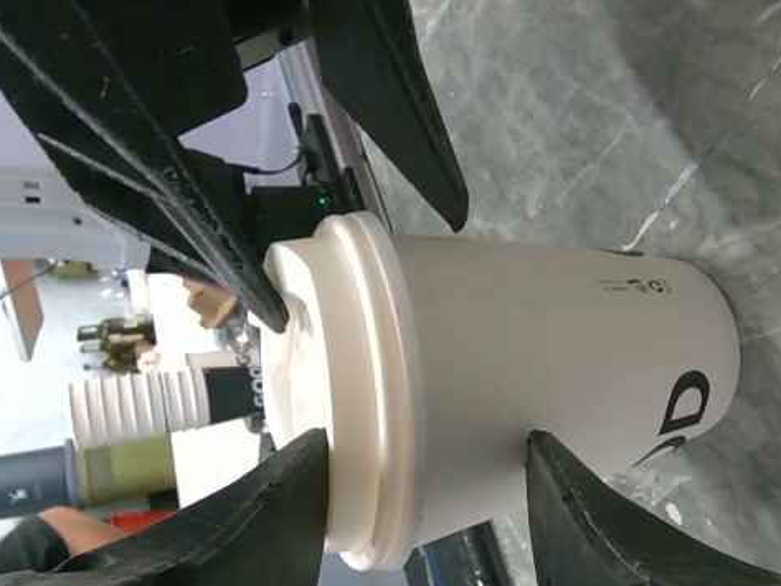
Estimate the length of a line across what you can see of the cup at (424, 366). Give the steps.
True size ≈ 12.5 cm
Opposite edges: (273, 431), (673, 261)
Size in pixels = sqrt((673 - 273)^2 + (431 - 261)^2) = 435 px
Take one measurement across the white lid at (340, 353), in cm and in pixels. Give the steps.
True size ≈ 8.0 cm
Opposite edges: (330, 219), (356, 566)
Size in pixels = sqrt((356 - 330)^2 + (566 - 219)^2) = 348 px
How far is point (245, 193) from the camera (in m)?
0.500
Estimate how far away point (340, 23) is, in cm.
17.1
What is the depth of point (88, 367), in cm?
272.6
